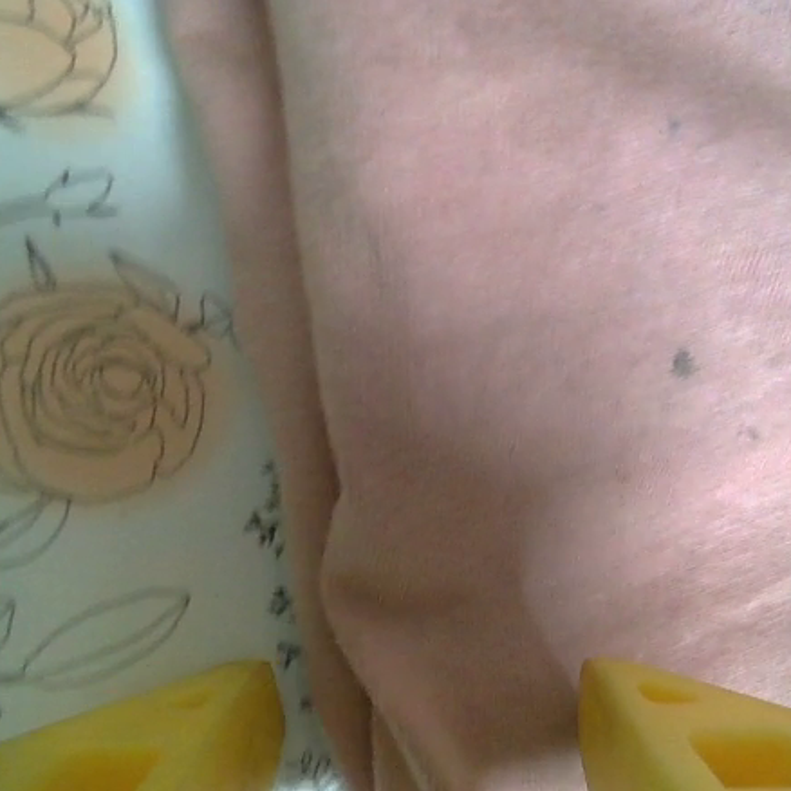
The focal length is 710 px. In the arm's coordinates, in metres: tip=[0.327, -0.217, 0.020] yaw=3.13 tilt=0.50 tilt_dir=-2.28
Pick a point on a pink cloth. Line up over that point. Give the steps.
Pink cloth: pixel (613, 279)
Where the gripper would land: (426, 692)
Offset right in the image ≈ 0.025 m
Offset up in the image ≈ 0.054 m
Image right, in the arm's axes = (cos(yaw), sin(yaw)) = (cos(3.13), sin(3.13)) = (-1.000, 0.012)
Image up, in the arm's axes = (-sin(yaw), cos(yaw)) = (-0.012, -1.000)
Move = offset right × image right + offset up × image up = 0.025 × (-1.000, 0.012) + 0.054 × (-0.012, -1.000) = (-0.026, -0.054) m
Target = tip + move = (0.327, -0.217) + (-0.026, -0.054) = (0.301, -0.271) m
Length of the move = √((-0.026)² + (-0.054)²) = 0.060 m
Already lined up (within 0.02 m)? 0.060 ≥ 0.02, so no
